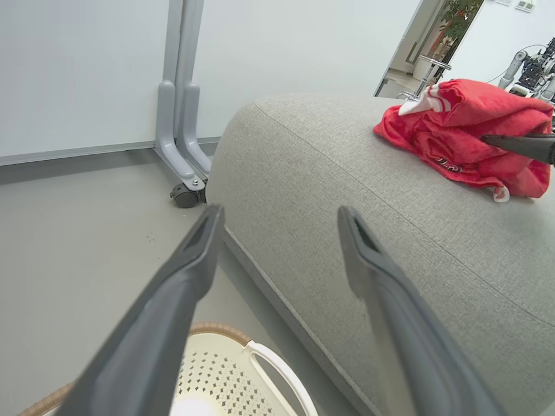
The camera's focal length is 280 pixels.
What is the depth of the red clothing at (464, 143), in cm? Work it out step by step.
Physical span ≈ 12.0 cm
Endpoints: (453, 181), (484, 82)
Span in pixels = √((484 − 453)² + (181 − 82)²) = 104 px
Distance from the camera = focal length × physical span ÷ span in pixels = 280 × 12.0 ÷ 104 = 32.3 cm
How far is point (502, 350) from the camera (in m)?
0.25
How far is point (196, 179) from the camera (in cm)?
69.7
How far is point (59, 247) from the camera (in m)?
0.51
